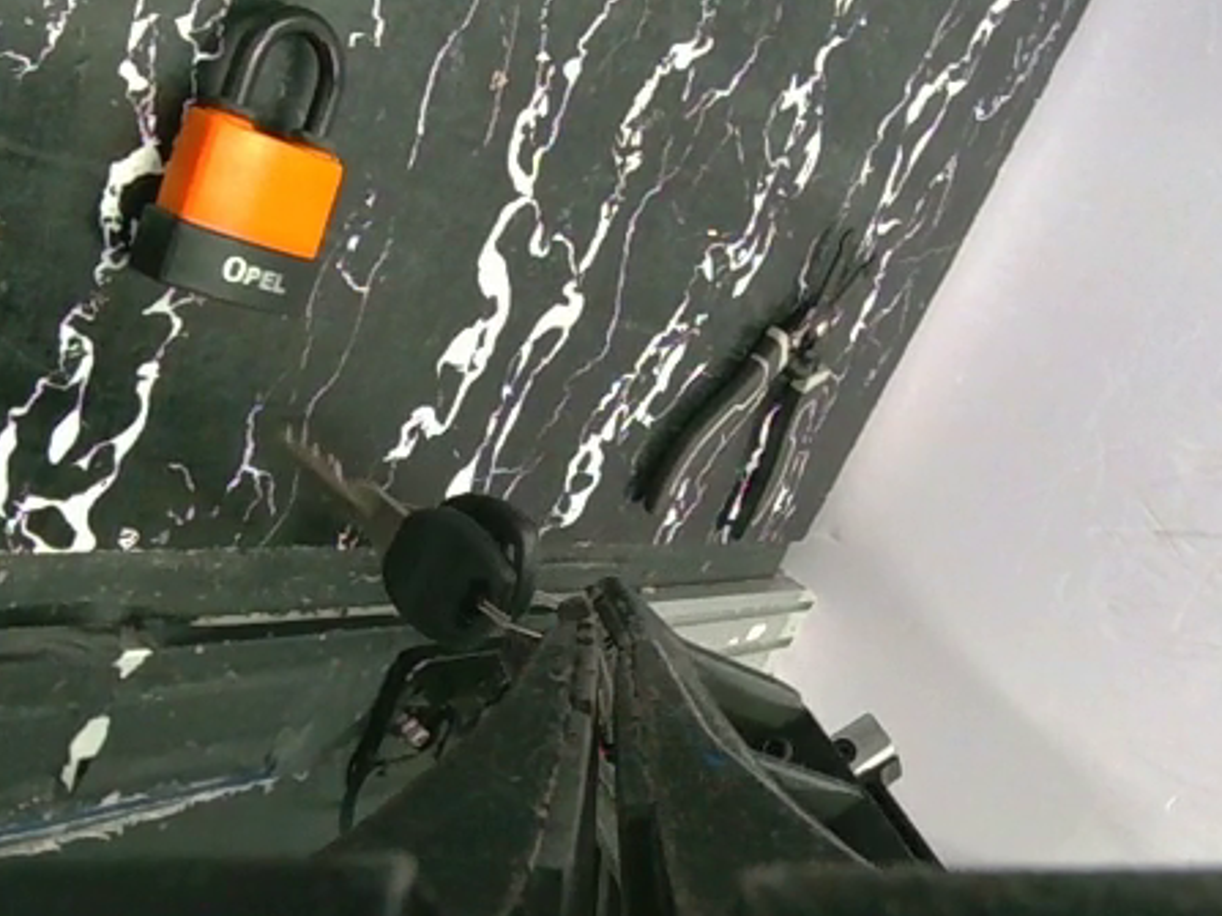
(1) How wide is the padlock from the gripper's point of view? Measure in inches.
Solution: Close to 1.6 inches.
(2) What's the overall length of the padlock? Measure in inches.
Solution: It's 2.8 inches long.
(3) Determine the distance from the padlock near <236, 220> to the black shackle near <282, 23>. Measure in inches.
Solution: The distance is about 1.8 inches.
